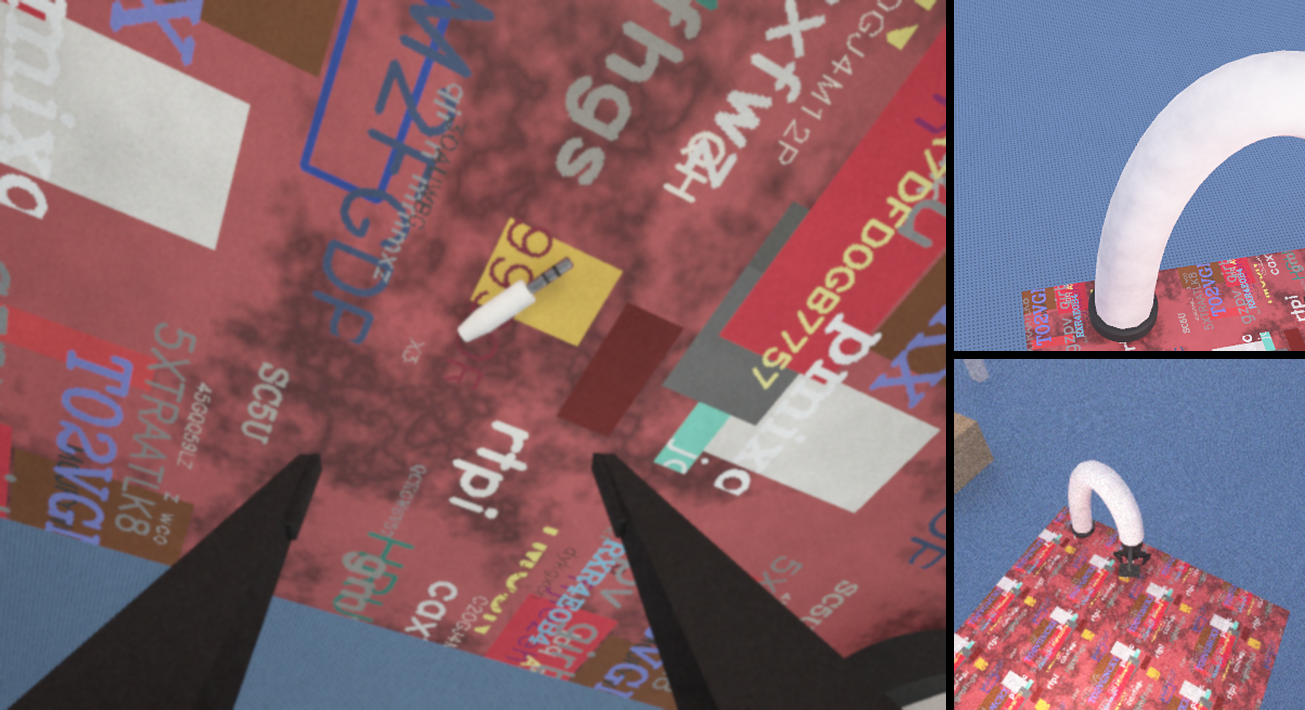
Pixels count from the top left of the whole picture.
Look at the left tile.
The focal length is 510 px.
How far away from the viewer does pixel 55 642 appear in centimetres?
143.1

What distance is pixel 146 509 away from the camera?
18.1 cm

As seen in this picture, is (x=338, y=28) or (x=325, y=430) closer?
(x=338, y=28)

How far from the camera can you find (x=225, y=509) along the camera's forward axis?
181mm

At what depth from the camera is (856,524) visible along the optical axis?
0.19 meters

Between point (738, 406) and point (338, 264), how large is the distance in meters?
0.13

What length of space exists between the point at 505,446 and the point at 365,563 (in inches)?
2.91

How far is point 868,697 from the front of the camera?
67mm

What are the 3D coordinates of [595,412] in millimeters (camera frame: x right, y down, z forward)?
(39, 18, 164)

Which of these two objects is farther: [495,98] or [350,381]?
[350,381]

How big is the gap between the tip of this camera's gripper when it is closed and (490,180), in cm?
7.1

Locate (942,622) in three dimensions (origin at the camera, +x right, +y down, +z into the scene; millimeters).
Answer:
(193, 110, 211)

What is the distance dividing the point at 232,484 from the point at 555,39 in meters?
0.17

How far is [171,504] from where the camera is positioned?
0.590 feet

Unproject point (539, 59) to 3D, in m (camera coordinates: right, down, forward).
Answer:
(0.016, -0.070, 0.121)

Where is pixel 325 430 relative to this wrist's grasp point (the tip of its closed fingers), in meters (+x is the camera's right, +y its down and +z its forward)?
(-0.044, -0.001, 0.046)

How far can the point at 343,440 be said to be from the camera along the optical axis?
16.9cm

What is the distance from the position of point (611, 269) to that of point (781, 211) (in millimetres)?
46

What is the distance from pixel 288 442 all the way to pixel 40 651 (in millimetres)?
1906

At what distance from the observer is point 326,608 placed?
20.4 cm

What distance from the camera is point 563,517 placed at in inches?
7.24

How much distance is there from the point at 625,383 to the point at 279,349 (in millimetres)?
106
